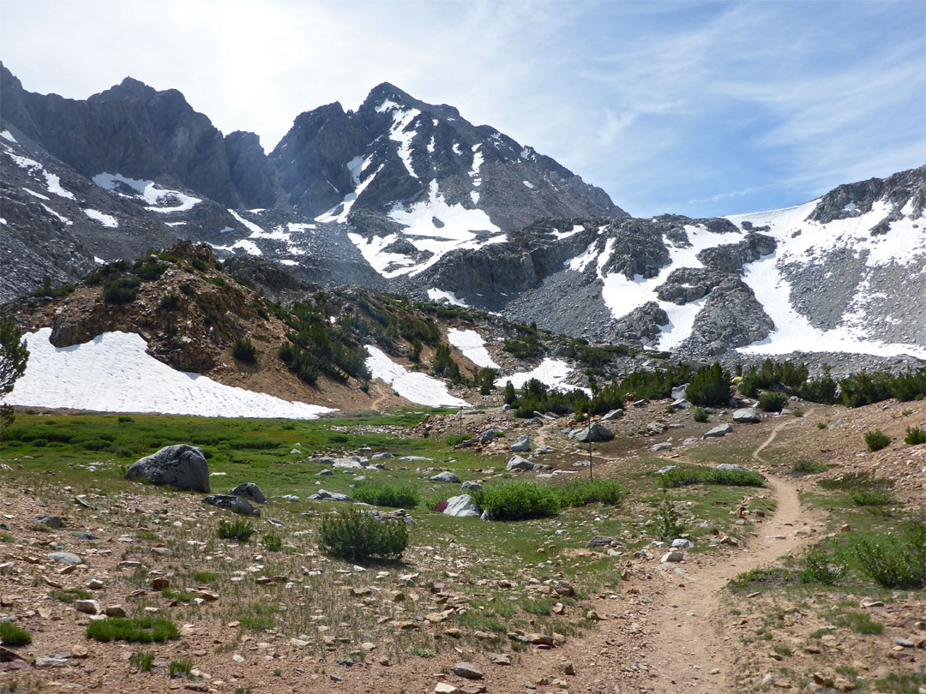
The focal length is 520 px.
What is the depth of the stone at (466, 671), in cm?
687.9
